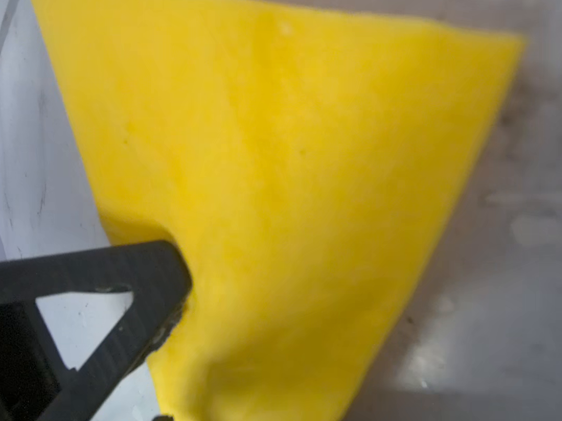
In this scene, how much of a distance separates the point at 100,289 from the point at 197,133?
0.04m

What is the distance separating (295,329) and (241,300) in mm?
15

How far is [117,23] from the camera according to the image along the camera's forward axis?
78 mm

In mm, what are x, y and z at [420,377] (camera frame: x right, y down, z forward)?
(27, 31, 72)

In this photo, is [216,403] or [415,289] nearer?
[415,289]

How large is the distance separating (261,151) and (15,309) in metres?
0.08

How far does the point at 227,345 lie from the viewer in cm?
9.2

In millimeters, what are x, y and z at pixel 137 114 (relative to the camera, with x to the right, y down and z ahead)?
(-36, -23, 85)

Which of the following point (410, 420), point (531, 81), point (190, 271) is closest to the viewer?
point (531, 81)

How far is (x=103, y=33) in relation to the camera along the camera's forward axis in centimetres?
8.3

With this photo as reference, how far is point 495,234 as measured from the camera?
6.0 centimetres

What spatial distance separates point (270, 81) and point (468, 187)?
36 mm

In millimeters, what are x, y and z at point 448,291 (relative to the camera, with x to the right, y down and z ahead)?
(29, 14, 66)

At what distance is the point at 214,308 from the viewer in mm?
93

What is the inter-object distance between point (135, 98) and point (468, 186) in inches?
2.85

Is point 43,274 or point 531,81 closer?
point 531,81

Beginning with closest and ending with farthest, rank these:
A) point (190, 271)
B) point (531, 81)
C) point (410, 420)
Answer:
1. point (531, 81)
2. point (410, 420)
3. point (190, 271)

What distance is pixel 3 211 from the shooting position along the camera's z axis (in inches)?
16.75

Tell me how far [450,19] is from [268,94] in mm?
28

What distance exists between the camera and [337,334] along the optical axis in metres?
0.08

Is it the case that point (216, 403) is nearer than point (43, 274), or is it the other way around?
point (43, 274)

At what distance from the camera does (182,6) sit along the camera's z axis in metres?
0.07

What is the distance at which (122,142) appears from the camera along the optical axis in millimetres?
94
